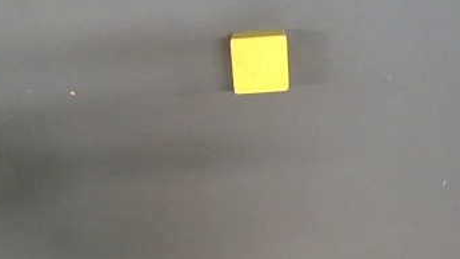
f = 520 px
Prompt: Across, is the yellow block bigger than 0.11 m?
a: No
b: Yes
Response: a

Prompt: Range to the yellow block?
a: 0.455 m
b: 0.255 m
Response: a

